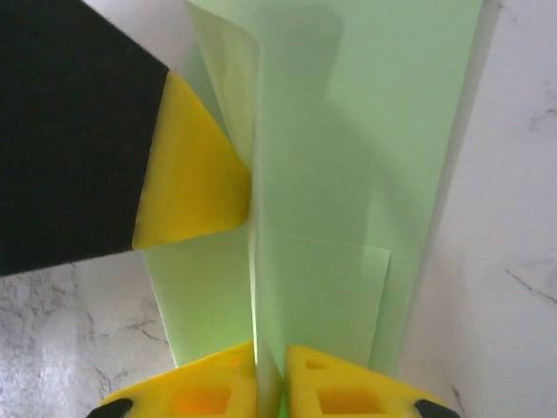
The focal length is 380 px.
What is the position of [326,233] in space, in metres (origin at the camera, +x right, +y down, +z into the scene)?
(0.013, 0.007, 0.104)

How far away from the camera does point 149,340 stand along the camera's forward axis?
11.4cm

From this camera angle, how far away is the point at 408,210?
9.6 cm

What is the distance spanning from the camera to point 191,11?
0.486 feet

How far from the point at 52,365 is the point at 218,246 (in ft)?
0.246

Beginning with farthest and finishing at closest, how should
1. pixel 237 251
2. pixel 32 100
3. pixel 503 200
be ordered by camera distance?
pixel 237 251, pixel 503 200, pixel 32 100

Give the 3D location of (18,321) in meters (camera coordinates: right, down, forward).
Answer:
(-0.098, 0.042, 0.138)

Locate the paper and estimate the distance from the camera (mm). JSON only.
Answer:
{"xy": [369, 128], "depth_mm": 105}

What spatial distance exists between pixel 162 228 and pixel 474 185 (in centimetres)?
7.3

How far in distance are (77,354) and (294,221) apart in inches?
3.39

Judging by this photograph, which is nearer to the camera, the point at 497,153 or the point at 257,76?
the point at 497,153

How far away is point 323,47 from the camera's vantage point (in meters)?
0.117

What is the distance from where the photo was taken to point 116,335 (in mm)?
119

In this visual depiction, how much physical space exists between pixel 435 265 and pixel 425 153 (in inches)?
1.14

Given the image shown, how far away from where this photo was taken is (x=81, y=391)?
118 mm

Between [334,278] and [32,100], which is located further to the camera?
[334,278]

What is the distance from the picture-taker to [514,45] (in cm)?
9.7

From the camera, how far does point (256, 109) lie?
0.121 meters
